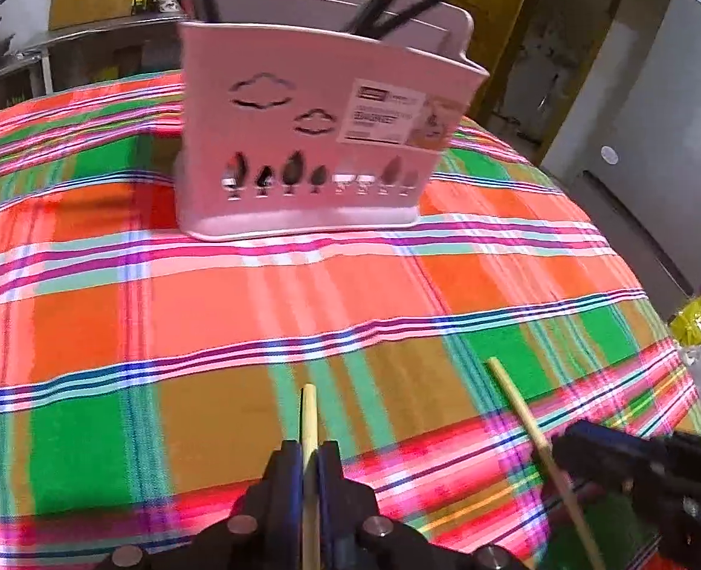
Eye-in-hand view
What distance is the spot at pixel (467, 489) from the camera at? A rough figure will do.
12 centimeters

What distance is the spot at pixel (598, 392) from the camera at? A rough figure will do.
18 centimeters

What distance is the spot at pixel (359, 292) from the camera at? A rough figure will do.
18 centimeters

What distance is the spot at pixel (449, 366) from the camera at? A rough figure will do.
16 centimeters

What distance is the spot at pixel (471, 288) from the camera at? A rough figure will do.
20 centimeters

